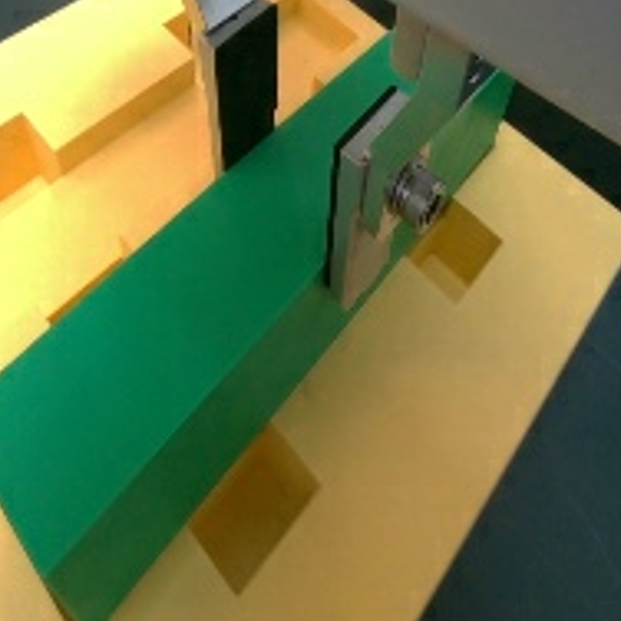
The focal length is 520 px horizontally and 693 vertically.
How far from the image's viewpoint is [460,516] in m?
0.146

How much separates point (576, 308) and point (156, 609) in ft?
0.509

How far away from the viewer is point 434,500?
0.484 ft

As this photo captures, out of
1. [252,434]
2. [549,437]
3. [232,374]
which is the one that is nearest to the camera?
[232,374]

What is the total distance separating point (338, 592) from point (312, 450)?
3.0cm

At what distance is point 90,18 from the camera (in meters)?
0.225

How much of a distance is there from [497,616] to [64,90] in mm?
225

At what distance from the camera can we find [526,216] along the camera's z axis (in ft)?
0.669

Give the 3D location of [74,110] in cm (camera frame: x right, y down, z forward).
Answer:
(-9.4, -6.0, 19.8)

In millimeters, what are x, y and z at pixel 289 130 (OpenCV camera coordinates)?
(-7, -40, 154)

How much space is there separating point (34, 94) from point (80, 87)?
0.71 inches

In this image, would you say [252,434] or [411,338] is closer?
[252,434]

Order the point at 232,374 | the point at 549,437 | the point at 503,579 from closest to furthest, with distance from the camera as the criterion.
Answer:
the point at 232,374 → the point at 503,579 → the point at 549,437

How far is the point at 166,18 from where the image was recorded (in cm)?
23.1

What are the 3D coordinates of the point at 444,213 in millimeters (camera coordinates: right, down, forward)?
(52, -29, 209)

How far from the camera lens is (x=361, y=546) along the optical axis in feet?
0.455

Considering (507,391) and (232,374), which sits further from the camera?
(507,391)

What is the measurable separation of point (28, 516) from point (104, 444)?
1.7 cm

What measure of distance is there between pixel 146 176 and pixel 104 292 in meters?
0.090

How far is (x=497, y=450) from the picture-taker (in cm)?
15.7

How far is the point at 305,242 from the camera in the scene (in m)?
0.135

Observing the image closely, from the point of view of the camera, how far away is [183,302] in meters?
0.122

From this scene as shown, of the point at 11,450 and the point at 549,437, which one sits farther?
the point at 549,437
